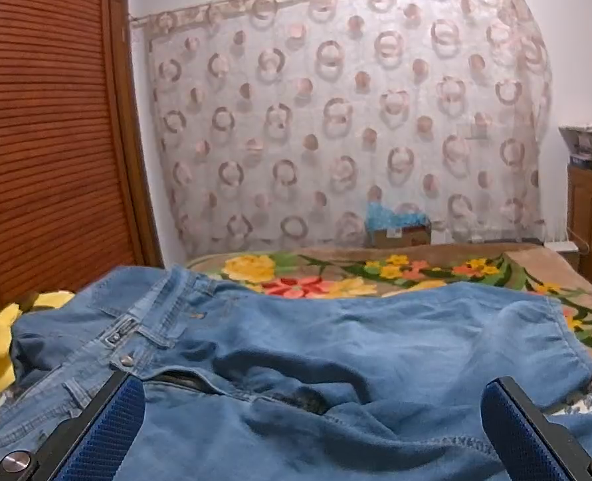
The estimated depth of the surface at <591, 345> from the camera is 0.7m.
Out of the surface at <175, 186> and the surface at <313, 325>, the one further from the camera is the surface at <175, 186>.
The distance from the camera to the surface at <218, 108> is 2.2m.
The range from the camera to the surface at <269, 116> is 2.2m.
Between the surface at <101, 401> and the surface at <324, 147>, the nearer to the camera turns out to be the surface at <101, 401>.
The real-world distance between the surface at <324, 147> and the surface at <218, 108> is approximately 0.7m.
